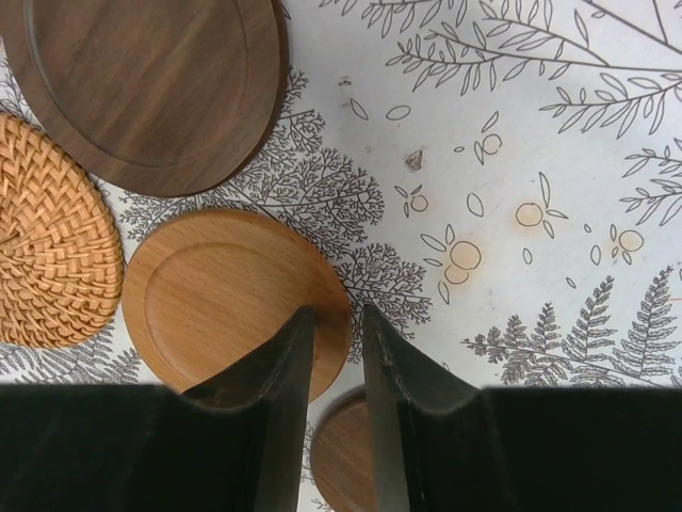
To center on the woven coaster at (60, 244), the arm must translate left.
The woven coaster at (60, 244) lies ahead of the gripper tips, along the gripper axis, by 2.3 centimetres.
